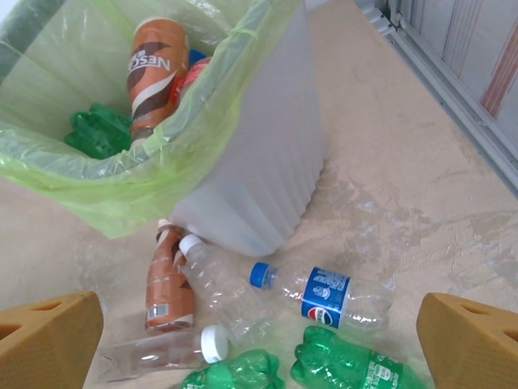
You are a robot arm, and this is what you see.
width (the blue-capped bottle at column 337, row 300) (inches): 2.1
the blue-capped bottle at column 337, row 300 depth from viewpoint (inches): 13.0
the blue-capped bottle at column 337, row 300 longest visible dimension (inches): 6.1
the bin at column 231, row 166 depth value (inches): 8.6
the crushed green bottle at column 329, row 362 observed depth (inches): 12.3
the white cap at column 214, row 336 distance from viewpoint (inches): 14.3
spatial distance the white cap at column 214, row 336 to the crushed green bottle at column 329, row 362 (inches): 5.1
